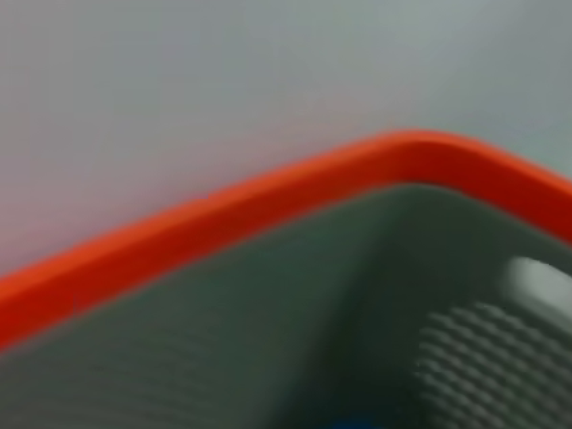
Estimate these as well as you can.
camera distance the point at 414,357 minus the point at 135,111 (cm): 12
depth of the point at 134,119 (cm): 31
depth reading for the point at 122,94 (cm): 30
the point at 406,390 z-depth (cm): 44
the point at 218,38 distance from the point at 406,390 (cm): 22
the point at 218,38 depth value (cm): 32
